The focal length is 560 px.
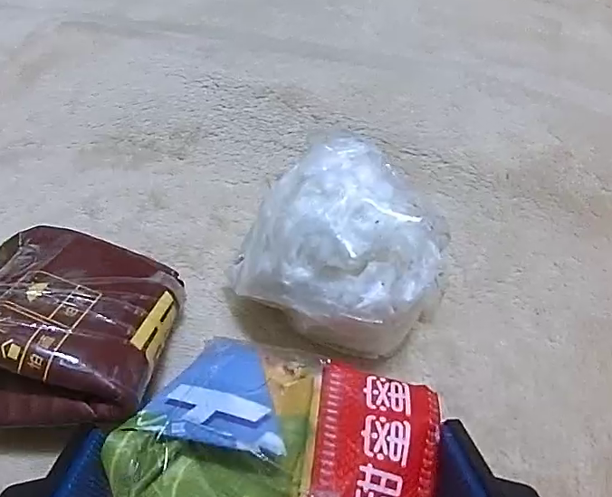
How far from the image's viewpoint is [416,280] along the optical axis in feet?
0.409

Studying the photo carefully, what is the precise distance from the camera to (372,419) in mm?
109

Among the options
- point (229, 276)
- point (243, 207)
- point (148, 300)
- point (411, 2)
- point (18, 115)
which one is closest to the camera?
point (148, 300)

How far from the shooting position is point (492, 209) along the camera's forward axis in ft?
0.593

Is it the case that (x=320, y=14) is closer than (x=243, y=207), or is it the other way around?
(x=243, y=207)

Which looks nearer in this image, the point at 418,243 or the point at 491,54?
the point at 418,243

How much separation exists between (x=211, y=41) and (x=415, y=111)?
105 millimetres

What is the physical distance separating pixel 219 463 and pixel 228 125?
0.139m

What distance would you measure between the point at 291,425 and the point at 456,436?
1.35 inches

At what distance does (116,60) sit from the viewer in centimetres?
23.5

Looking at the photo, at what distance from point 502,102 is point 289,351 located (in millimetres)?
150

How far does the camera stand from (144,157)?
0.660 ft

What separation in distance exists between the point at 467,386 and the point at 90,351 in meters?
0.093

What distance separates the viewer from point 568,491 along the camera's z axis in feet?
0.378

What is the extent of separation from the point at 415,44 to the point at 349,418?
211 millimetres

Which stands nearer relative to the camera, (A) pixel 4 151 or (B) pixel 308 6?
(A) pixel 4 151

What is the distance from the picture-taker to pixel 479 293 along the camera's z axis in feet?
0.520

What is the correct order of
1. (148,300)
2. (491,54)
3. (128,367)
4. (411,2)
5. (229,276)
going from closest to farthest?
(128,367) < (148,300) < (229,276) < (491,54) < (411,2)

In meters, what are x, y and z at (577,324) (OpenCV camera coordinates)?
(0.081, 0.021, 0.150)

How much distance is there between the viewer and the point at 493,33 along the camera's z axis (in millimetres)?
282

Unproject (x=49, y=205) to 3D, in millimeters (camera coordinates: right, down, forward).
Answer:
(-92, -17, 185)

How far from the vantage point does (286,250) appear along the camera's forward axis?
0.426ft

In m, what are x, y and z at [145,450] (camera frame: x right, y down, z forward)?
(-0.033, 0.041, 0.105)
